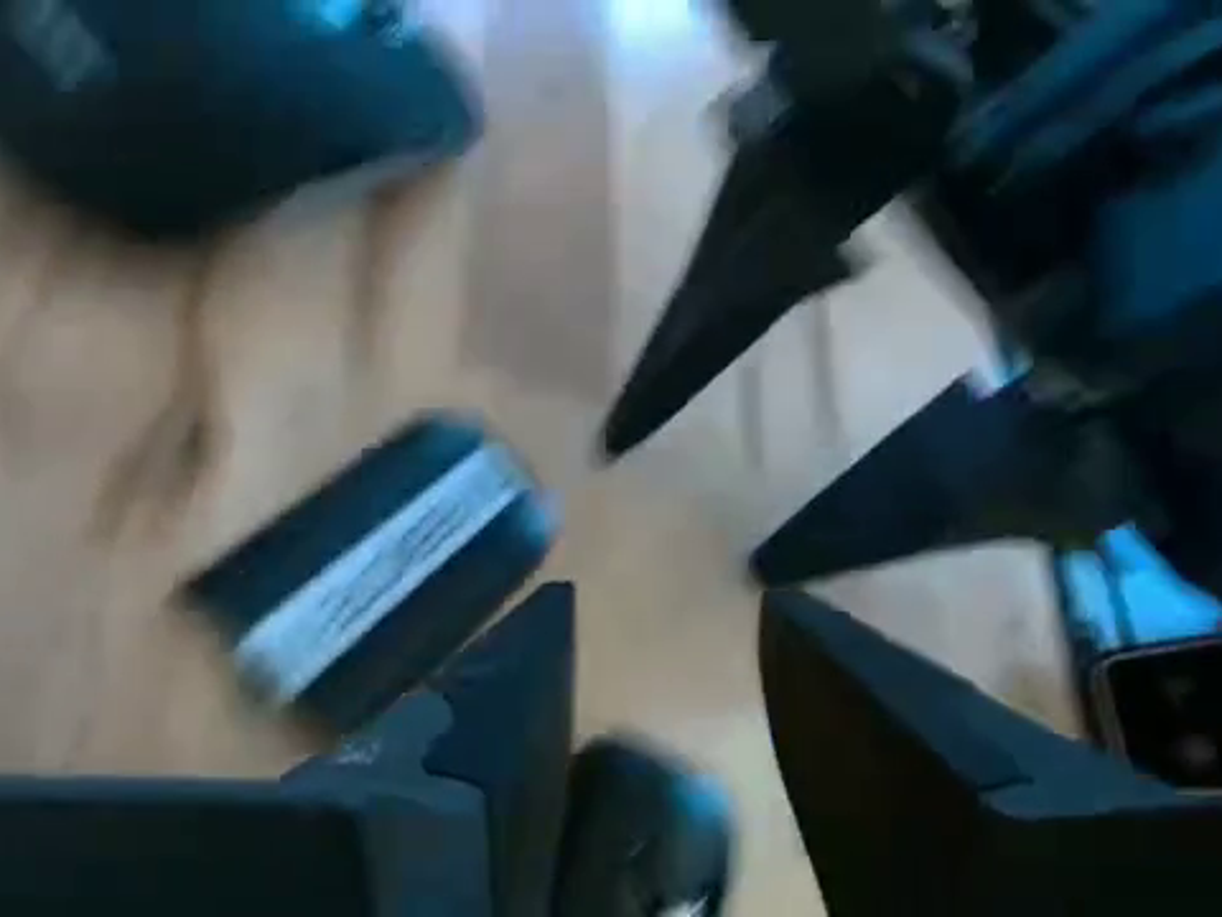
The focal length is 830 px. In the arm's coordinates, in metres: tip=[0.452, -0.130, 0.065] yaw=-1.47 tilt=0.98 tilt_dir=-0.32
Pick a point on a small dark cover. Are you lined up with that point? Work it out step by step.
Small dark cover: pixel (375, 574)
Where the gripper would land if it went straight down: (445, 705)
Offset right in the image ≈ -0.021 m
Offset up in the image ≈ 0.017 m
Image right, in the arm's axes = (cos(yaw), sin(yaw)) = (cos(-1.47), sin(-1.47)) = (0.101, -0.995)
Image up, in the arm's axes = (-sin(yaw), cos(yaw)) = (0.995, 0.101)
Move = offset right × image right + offset up × image up = -0.021 × (0.101, -0.995) + 0.017 × (0.995, 0.101) = (0.015, 0.023) m
New position = tip + move = (0.452, -0.130) + (0.015, 0.023) = (0.467, -0.107) m
Length of the move = √(0.015² + 0.023²) = 0.027 m
Lined up (within 0.02 m)? 0.027 ≥ 0.02, so no
